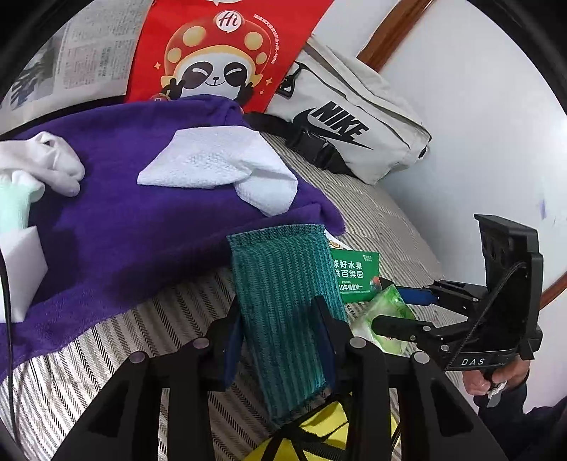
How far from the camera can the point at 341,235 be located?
25.2cm

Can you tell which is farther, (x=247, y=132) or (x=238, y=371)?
(x=247, y=132)

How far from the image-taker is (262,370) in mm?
99

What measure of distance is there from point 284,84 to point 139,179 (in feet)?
0.882

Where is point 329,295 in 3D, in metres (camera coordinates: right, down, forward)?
(0.031, 0.031, 0.130)

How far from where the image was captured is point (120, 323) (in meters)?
0.101

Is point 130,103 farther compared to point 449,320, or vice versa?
point 449,320

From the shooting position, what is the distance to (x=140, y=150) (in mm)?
175

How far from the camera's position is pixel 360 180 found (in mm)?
396

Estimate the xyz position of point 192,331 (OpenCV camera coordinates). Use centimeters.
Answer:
(-5.6, 5.4, 12.2)

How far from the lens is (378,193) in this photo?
40.8 cm

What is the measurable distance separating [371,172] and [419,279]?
0.215 meters

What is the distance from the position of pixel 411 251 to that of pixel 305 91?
1.066 ft

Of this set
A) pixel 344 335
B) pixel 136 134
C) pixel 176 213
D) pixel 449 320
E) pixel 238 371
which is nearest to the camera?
pixel 344 335

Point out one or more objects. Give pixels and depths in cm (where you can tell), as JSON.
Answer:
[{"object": "white cloth", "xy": [220, 166], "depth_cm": 17.5}, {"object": "white foam block", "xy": [17, 269]}, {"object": "green ribbed cloth", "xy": [279, 283], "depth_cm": 11.3}, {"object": "purple towel", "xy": [124, 227], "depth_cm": 12.9}]

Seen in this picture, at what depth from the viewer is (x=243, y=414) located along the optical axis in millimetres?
105

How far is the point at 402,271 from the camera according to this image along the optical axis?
277mm

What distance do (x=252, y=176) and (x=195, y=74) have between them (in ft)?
0.550
